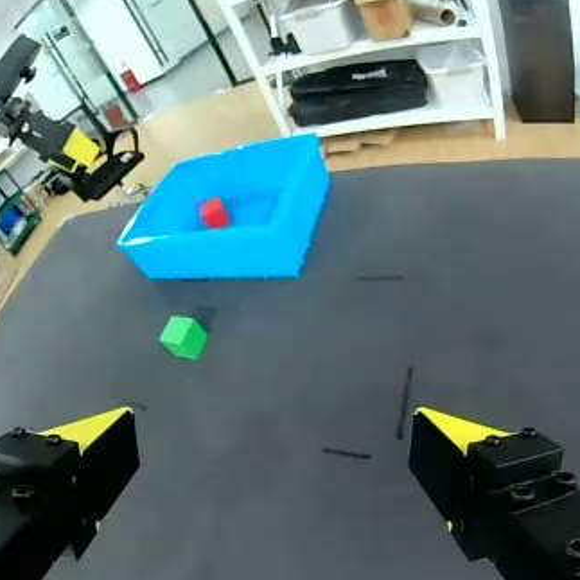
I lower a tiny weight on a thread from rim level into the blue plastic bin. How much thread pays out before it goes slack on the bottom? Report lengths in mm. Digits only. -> 70
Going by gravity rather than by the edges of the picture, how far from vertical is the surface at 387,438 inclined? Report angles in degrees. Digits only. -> 90
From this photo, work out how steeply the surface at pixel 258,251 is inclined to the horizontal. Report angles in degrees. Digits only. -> 87
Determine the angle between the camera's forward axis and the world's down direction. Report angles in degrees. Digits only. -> 46
